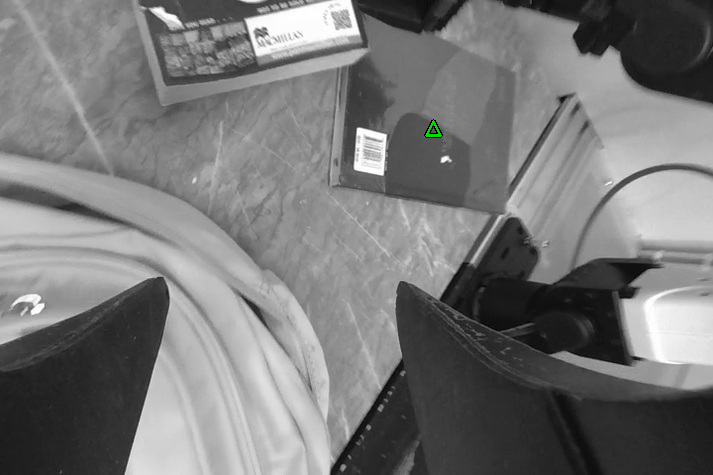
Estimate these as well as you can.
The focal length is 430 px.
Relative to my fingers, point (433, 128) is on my right.
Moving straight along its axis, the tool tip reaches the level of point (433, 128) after 0.244 m.
